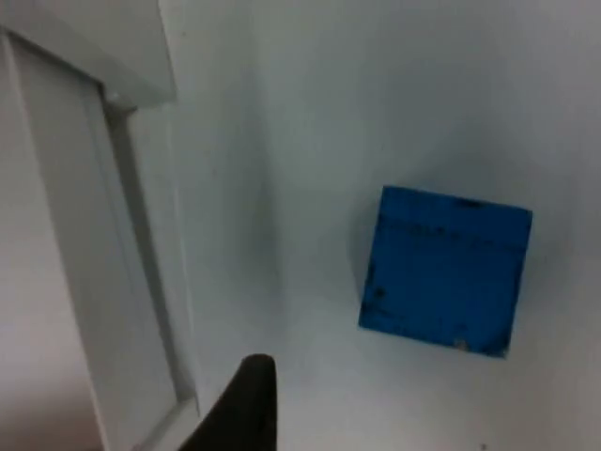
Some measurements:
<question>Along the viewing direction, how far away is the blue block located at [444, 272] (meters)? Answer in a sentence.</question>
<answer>The blue block located at [444, 272] sits about 0.195m away.</answer>
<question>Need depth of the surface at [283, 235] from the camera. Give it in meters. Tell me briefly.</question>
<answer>About 0.256m.</answer>
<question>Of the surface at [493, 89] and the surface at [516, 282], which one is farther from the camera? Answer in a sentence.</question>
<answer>The surface at [493, 89], it's more distant.</answer>
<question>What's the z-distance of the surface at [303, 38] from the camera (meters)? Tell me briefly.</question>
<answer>About 0.260m.</answer>
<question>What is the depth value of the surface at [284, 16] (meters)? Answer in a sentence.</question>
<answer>It's 0.262m away.</answer>
